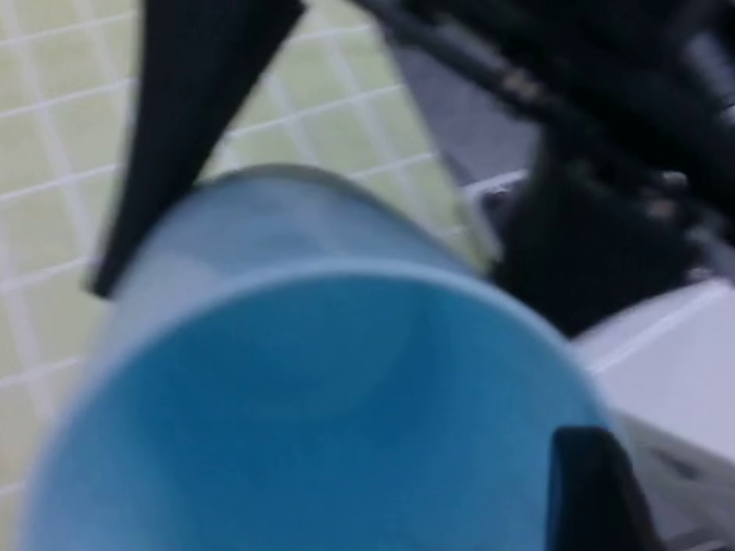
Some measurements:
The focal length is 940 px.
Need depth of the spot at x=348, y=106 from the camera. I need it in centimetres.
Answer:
around 55.0 cm
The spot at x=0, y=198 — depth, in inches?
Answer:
around 19.8 in
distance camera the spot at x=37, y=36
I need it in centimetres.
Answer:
around 55.6 cm
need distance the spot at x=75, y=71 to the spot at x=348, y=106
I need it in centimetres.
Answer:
around 15.7 cm
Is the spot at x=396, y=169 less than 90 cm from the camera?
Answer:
yep
